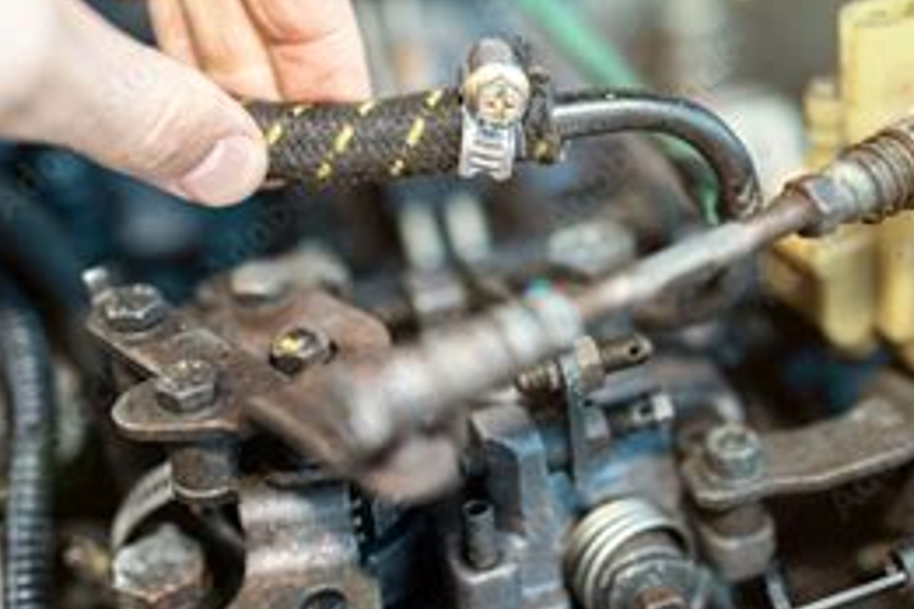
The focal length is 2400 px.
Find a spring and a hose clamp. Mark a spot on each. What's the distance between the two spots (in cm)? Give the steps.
Spring: pixel (614, 547), depth ≈ 40.0 cm
Hose clamp: pixel (492, 110), depth ≈ 38.3 cm
Offset in the image plane ≈ 7.5 cm
Depth offset = 40.0 - 38.3 = 1.7 cm
Total distance = √(offset in the image plane² + depth offset²) = √(7.5² + 1.7²) = 7.7 cm
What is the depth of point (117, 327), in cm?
40.1
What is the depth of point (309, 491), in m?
0.377
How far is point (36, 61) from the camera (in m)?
0.357
